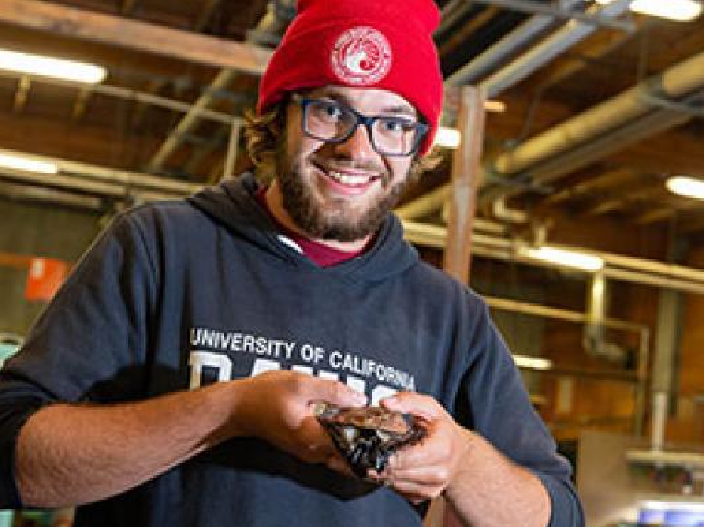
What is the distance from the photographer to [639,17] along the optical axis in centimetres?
603

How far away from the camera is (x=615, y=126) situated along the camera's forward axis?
257 inches

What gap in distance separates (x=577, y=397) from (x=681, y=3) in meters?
4.04

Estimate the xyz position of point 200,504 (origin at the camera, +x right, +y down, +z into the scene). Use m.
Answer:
(-0.14, 0.23, 1.19)

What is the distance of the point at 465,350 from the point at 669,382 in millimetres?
8111

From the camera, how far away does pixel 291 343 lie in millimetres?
1274

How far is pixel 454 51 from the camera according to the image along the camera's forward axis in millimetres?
4806

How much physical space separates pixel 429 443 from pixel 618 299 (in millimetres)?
7712

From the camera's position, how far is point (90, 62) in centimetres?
661

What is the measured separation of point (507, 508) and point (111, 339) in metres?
0.42

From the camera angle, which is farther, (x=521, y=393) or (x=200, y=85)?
(x=200, y=85)

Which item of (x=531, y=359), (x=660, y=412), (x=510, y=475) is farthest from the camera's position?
(x=660, y=412)

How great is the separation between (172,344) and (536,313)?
623 cm

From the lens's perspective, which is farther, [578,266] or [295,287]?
[578,266]

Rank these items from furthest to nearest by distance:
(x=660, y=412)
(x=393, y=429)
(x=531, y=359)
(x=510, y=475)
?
(x=660, y=412)
(x=531, y=359)
(x=510, y=475)
(x=393, y=429)

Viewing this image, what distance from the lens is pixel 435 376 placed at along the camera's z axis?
1378 millimetres

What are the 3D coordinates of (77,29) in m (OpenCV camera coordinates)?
(-0.89, -0.76, 4.11)

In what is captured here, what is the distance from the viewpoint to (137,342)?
4.13 ft

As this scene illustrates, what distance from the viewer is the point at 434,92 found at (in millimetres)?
1416

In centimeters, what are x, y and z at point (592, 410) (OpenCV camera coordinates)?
(164, 100, 856)

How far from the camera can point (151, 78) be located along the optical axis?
21.8ft

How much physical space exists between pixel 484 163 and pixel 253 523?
6572 mm

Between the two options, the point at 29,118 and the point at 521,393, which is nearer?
the point at 521,393
